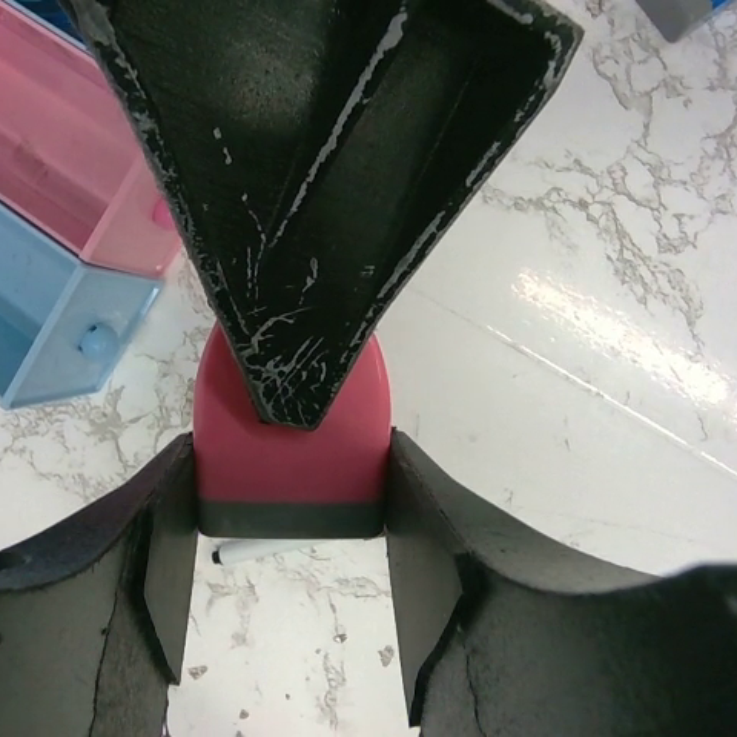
TCP lateral offset to the pink bin near (9, 103) - left: 0.16 m
TCP approach distance the pink bin near (9, 103) - 0.25 m
